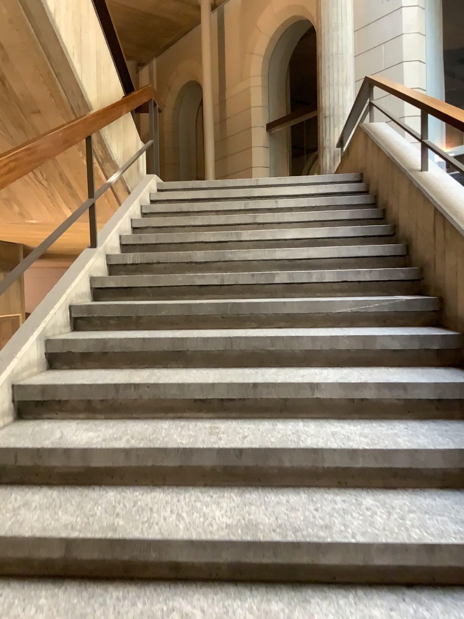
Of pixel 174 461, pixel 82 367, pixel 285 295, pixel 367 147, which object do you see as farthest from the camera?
pixel 367 147

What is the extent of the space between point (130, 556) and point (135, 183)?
361 centimetres

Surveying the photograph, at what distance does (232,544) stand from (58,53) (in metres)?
3.28

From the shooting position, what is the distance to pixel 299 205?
4145 mm

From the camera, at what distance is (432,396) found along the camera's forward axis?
6.64 ft

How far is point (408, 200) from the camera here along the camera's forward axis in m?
3.19

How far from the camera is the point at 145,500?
168 cm

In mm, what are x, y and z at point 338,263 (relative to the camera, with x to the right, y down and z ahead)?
(678, -247, 3254)

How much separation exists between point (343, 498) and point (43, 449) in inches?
41.1

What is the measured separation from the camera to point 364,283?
298 centimetres

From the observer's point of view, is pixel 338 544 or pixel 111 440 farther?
pixel 111 440

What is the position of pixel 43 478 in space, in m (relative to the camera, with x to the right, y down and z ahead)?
(-0.66, 0.62, 1.83)

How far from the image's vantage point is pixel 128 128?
4.77 m

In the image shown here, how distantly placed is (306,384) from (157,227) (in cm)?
220

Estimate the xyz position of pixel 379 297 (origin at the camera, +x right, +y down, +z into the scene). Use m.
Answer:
(0.79, -0.03, 2.75)

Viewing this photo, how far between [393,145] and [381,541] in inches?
132

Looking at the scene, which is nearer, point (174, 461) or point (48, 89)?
point (174, 461)

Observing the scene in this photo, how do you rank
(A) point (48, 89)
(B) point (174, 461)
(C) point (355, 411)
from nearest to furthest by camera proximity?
(B) point (174, 461)
(C) point (355, 411)
(A) point (48, 89)

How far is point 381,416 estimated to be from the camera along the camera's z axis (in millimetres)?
2041

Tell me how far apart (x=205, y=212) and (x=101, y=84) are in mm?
1206

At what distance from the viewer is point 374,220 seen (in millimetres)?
3863

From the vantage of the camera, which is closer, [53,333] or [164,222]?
[53,333]

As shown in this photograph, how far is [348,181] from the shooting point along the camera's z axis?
15.1ft
